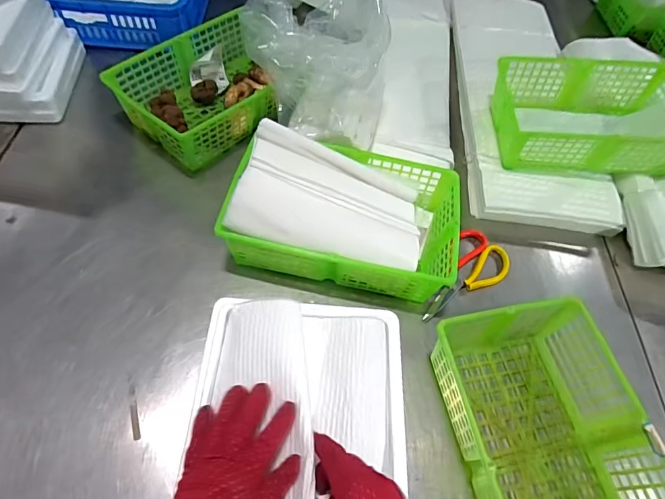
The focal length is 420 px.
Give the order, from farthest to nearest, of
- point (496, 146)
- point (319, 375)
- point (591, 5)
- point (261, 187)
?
point (591, 5) > point (496, 146) > point (261, 187) > point (319, 375)

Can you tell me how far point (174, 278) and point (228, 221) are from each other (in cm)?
14.8

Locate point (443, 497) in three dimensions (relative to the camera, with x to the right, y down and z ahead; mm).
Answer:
(139, 309, 519)

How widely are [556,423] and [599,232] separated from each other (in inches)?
14.19

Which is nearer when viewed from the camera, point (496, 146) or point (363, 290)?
point (363, 290)

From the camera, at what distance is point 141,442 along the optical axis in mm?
517

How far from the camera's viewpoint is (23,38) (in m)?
0.738

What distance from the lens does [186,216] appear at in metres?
0.697

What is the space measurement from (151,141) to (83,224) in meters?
0.203

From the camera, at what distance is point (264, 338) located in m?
0.466

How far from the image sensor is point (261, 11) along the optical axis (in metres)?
0.627

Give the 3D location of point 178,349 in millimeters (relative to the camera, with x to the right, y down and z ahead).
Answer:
(-213, 139, 581)

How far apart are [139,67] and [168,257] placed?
0.364m

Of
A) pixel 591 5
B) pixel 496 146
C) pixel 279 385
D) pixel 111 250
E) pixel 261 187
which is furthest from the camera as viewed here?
pixel 591 5

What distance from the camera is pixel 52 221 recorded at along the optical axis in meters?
0.661

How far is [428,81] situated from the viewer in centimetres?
92.0

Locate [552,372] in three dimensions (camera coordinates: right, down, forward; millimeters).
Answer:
(324, 181, 609)

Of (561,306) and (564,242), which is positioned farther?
(564,242)

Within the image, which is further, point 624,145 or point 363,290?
point 624,145

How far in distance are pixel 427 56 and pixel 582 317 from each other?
0.689 metres

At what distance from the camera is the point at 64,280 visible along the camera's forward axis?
61.6 cm

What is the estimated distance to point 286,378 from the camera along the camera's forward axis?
0.436m

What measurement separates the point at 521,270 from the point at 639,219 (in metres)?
0.233
